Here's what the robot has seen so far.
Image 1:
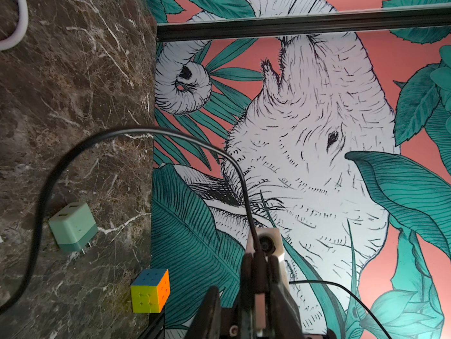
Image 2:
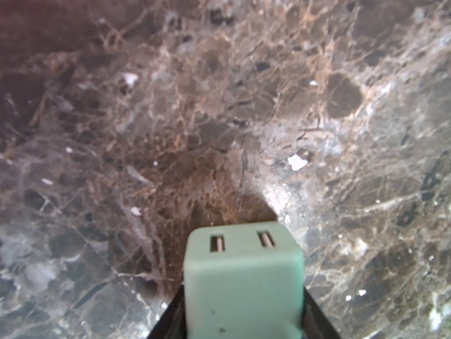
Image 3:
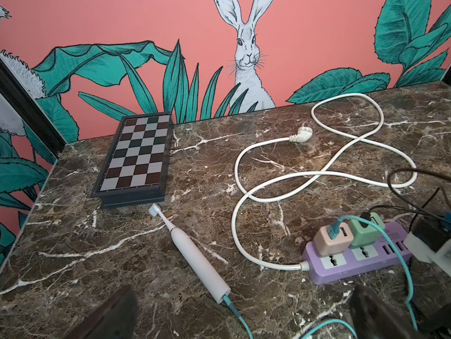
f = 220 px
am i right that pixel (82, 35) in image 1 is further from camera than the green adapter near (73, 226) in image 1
Yes.
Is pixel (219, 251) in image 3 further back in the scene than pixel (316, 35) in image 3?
No.
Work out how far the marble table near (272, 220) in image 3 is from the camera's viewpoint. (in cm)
38.6 cm from the camera.
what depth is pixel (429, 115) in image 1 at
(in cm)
Looks like 55.2 cm.
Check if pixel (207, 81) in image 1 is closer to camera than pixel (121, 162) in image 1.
No.
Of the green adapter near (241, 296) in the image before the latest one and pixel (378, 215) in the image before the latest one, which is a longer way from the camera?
Pixel (378, 215) in the image before the latest one lies farther out.
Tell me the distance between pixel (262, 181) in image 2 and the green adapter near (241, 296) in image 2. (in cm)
4.1 cm
